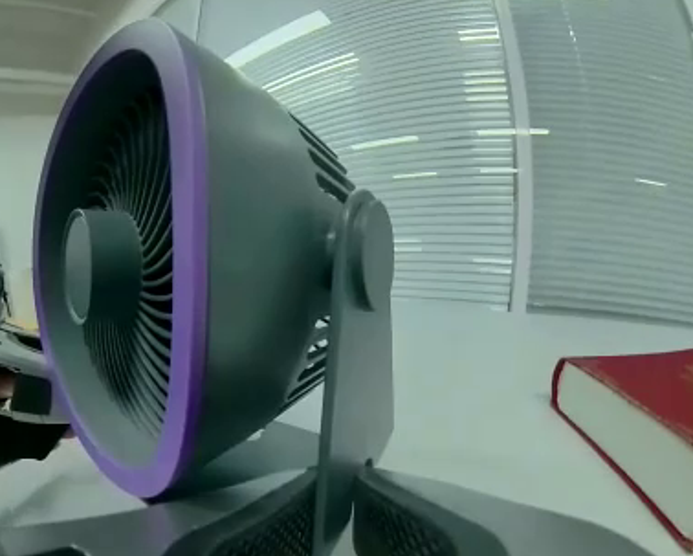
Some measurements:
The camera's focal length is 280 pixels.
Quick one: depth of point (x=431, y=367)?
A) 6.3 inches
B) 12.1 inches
B) 12.1 inches
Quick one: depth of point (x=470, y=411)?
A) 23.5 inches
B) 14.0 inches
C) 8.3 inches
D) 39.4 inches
C) 8.3 inches
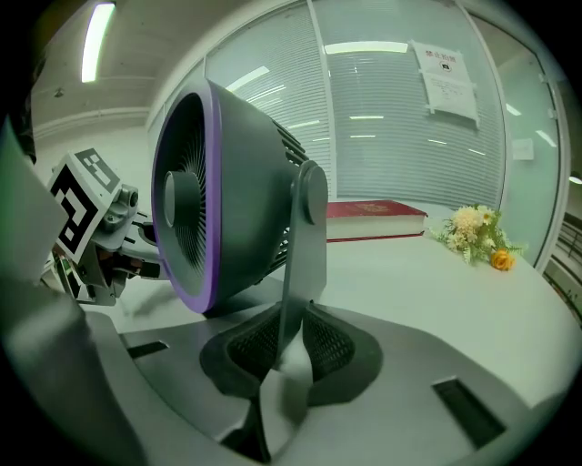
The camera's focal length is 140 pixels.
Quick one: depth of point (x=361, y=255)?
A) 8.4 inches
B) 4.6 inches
A) 8.4 inches
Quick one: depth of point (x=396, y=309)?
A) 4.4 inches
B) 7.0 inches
A) 4.4 inches
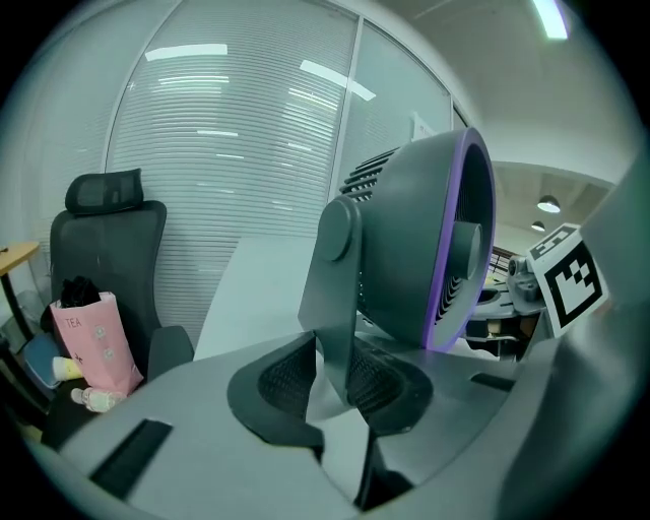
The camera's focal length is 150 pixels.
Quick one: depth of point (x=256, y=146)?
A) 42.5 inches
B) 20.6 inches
B) 20.6 inches
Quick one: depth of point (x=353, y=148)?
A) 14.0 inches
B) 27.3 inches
B) 27.3 inches
